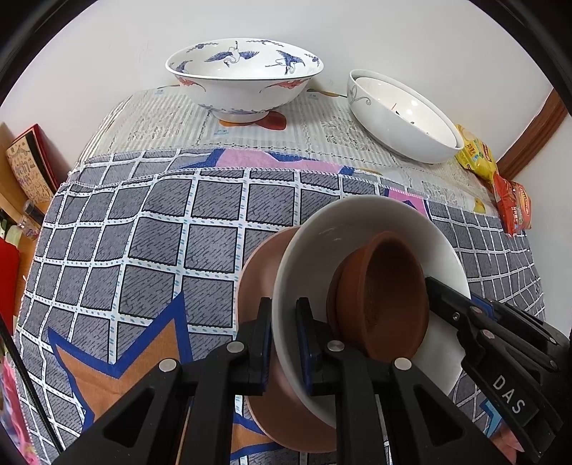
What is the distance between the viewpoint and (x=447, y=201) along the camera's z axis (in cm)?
23.3

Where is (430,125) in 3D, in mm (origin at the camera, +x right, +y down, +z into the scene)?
(251, -211, 267)

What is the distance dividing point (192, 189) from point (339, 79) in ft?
1.037

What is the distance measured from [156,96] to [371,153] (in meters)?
0.331

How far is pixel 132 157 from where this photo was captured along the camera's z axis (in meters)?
0.180

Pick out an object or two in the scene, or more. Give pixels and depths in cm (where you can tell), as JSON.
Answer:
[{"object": "pale lace cloth", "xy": [161, 122]}, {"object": "checked cloth", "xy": [143, 250], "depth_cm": 13.3}, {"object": "white bowl", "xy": [358, 229], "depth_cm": 11.8}]

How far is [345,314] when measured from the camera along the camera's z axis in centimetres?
8.6

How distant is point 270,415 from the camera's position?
92 millimetres

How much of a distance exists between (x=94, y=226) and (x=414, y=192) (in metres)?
0.336

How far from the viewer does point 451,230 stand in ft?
0.707

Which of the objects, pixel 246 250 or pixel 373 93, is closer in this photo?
pixel 246 250

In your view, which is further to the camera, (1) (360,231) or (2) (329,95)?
(2) (329,95)

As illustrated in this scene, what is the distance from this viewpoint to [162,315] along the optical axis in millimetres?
125

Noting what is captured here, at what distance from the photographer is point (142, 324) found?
0.116 meters

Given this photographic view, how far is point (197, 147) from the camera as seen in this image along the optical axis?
0.198 meters

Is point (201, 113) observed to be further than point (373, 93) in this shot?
No

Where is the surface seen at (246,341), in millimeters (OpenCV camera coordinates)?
(-14, 36, 81)

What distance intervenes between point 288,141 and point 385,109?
119mm
